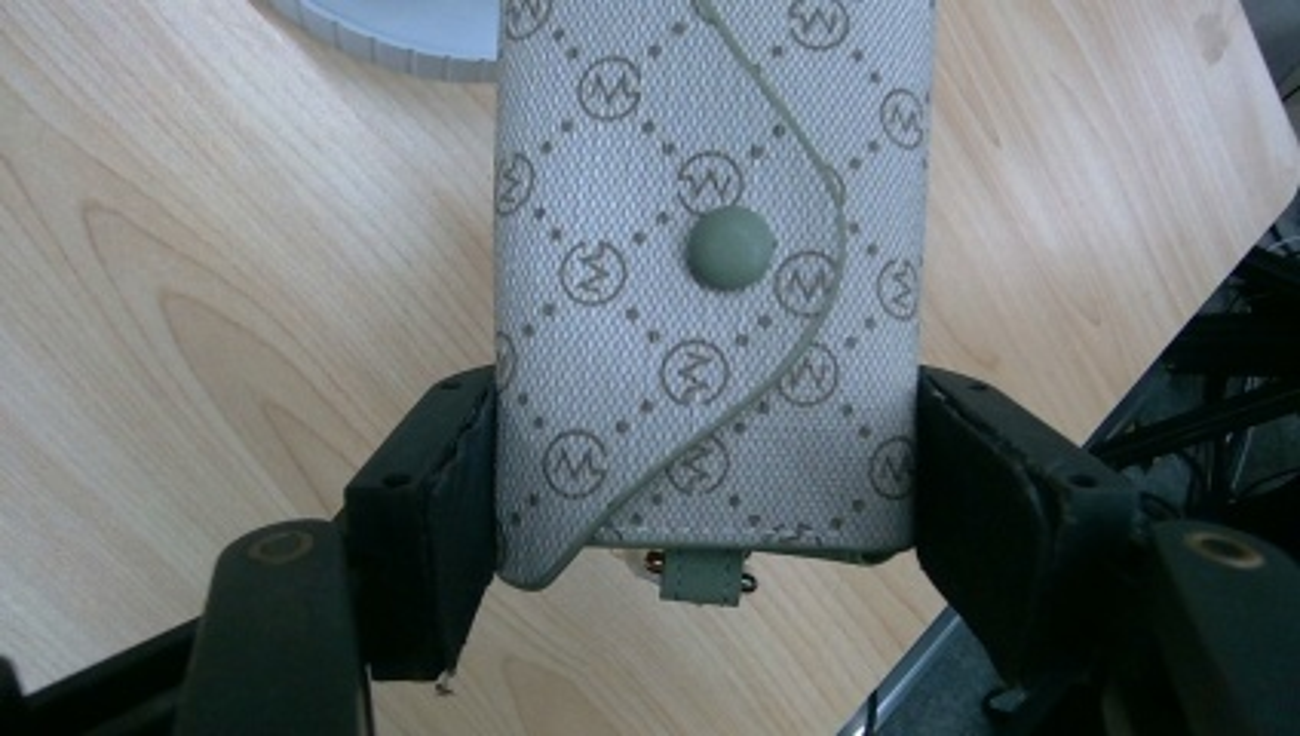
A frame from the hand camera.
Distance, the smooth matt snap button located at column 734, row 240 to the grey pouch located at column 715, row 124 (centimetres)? Close to 1.5 cm.
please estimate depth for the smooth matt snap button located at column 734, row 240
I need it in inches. That's 3.2 in.
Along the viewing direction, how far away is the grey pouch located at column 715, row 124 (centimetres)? It's about 8.2 cm away.
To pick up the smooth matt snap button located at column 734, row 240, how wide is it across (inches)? About 0.4 in across.
